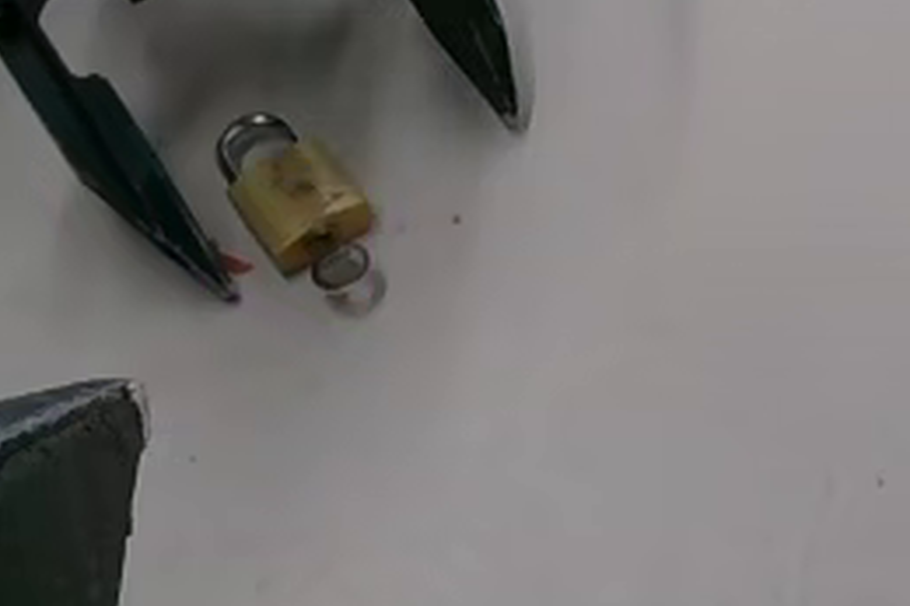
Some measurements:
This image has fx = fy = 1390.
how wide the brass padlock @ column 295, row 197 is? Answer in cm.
2.1
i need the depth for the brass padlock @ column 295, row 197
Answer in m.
0.273
